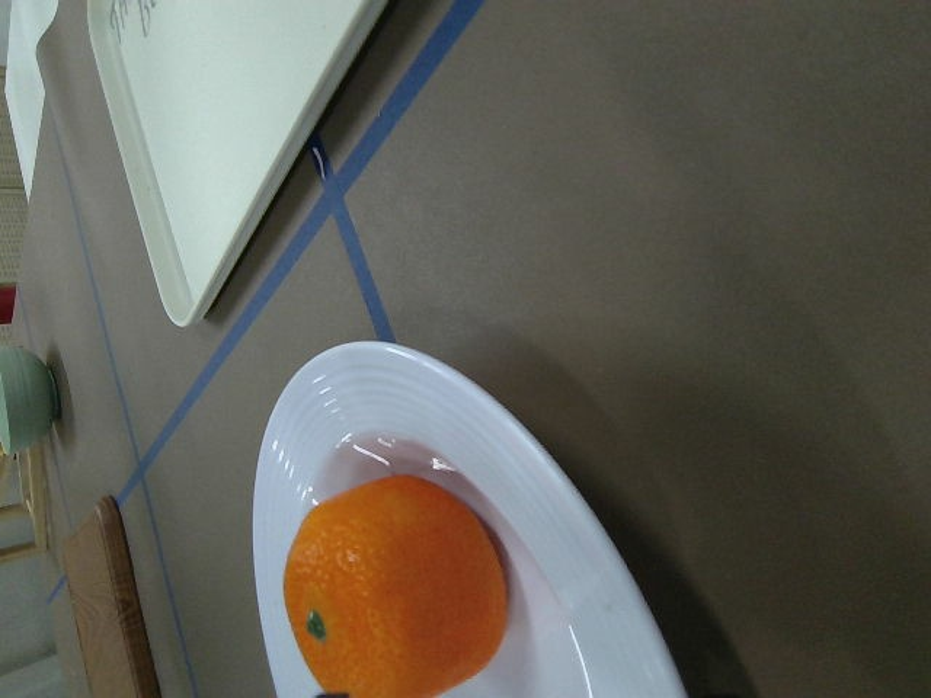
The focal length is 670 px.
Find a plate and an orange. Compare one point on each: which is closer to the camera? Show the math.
Plate: pixel (370, 410), depth ≈ 21.6 cm
Orange: pixel (396, 595), depth ≈ 17.5 cm
Depths: 17.5 < 21.6
Answer: orange
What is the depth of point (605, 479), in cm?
18.6
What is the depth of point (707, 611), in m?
0.167
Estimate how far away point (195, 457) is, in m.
0.444
